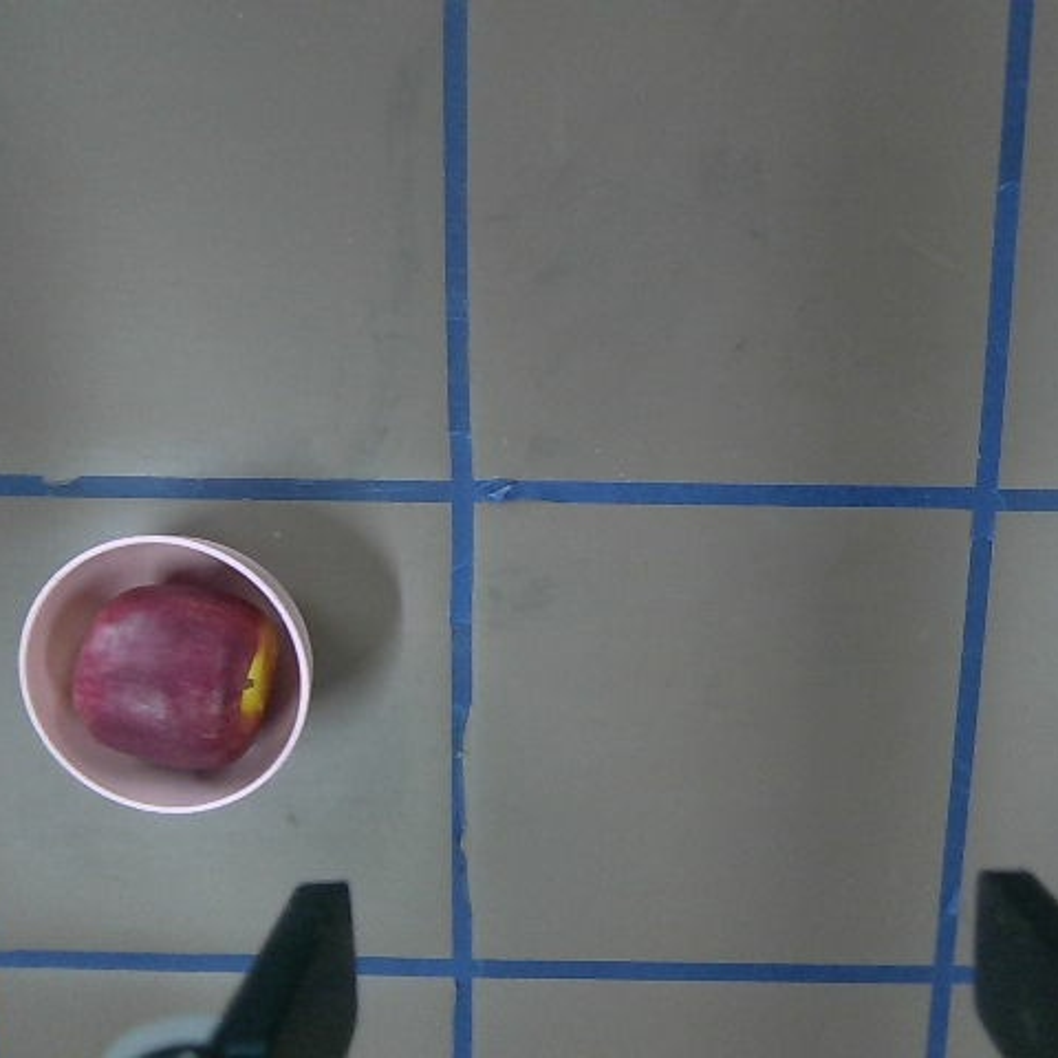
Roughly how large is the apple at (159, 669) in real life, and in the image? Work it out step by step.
Real size ≈ 7.5 cm
Edge pixels: (81, 650), (267, 697)
Apparent size = √((267 - 81)² + (697 - 650)²) = 192 px
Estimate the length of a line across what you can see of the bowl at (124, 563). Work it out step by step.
Real size ≈ 11.9 cm
Edge pixels: (165, 536), (165, 812)
Apparent size = 812 - 536 = 276 px
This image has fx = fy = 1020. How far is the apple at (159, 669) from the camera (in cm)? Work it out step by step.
Distance = focal length · real size / apparent size = 1020 · 7.5 / 192 = 39.8 cm
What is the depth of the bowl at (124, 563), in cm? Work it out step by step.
Distance = focal length · real size / apparent size = 1020 · 11.9 / 276 = 44.0 cm
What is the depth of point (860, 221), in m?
0.438
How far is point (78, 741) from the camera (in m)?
0.437
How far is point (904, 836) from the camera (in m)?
0.488
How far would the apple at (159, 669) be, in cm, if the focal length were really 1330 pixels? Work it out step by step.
Distance = focal length · real size / apparent size = 1330 · 7.5 / 192 = 52.0 cm
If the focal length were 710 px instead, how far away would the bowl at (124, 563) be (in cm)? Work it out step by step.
Distance = focal length · real size / apparent size = 710 · 11.9 / 276 = 30.6 cm
